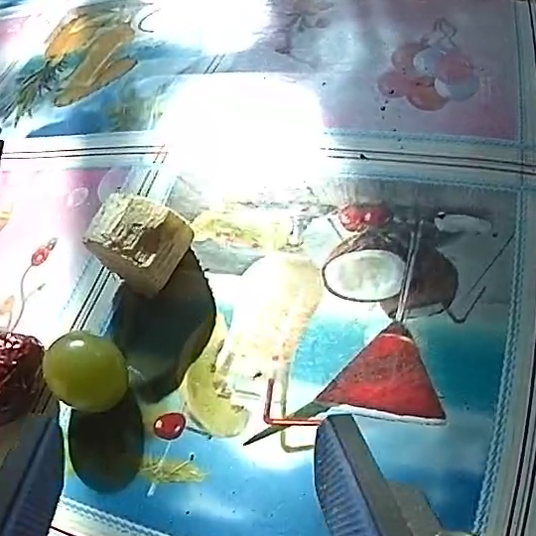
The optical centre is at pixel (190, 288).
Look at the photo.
Query: Estimate where the grape is relative to the camera in 3D, returning x, y, z in inches with axes x right, y down, z forward.
Result: -1.1, 1.0, 6.6
